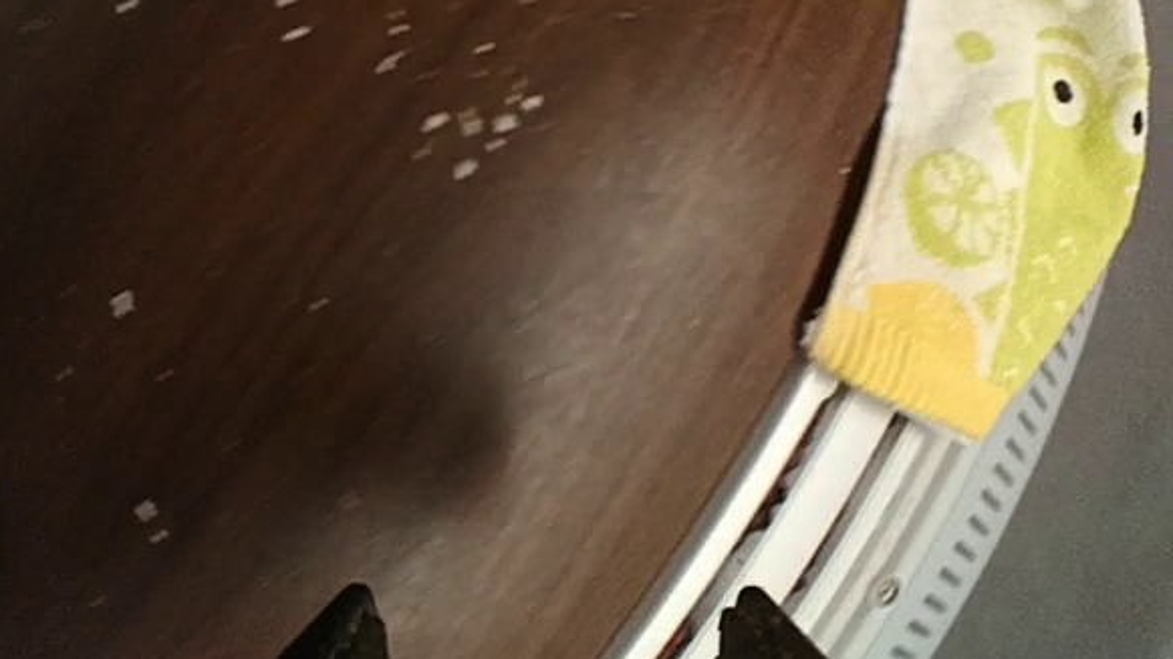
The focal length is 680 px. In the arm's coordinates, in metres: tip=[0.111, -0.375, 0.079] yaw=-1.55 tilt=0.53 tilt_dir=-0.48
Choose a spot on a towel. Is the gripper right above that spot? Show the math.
Towel: pixel (1000, 196)
Spot straight below the gripper: (476, 497)
Offset right in the picture ≈ 0.157 m
Offset up in the picture ≈ 0.080 m
Picture right, in the arm's axes = (cos(yaw), sin(yaw)) = (cos(-1.55), sin(-1.55)) = (0.021, -1.000)
Picture up, in the arm's axes = (-sin(yaw), cos(yaw)) = (1.000, 0.021)
Move = offset right · picture right + offset up · picture up = 0.157 · (0.021, -1.000) + 0.080 · (1.000, 0.021) = (0.083, -0.155) m
Target = tip + move = (0.111, -0.375) + (0.083, -0.155) = (0.194, -0.530) m
Distance to move = √(0.083² + (-0.155)²) = 0.176 m
Lined up (within 0.02 m)? 0.176 ≥ 0.02, so no
